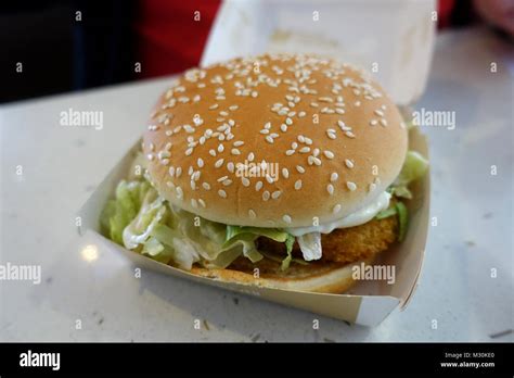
1. dist the spot at (53, 298) to the lettuce leaf located at (260, 232)? [millimetres]
around 82 mm
2. Guess how far the spot at (53, 298) is from the lens. [millimetres]
around 281 mm
3. Compute the norm of the vector from the breaded chicken patty located at (347, 241) to the burger located at (269, 175). [millimetres]
around 38 mm
4. how far the shredded lettuce located at (171, 230) from the white mayonnaise sauce located at (348, 218)
[millimetres]
around 64 mm
5. How far does the camera sit from the spot at (345, 204)? [millimetres]
around 259 mm
6. What is the Euclidean distance between the spot at (108, 288) and the bun bottom located at (288, 277)? [millimetres]
around 68 mm
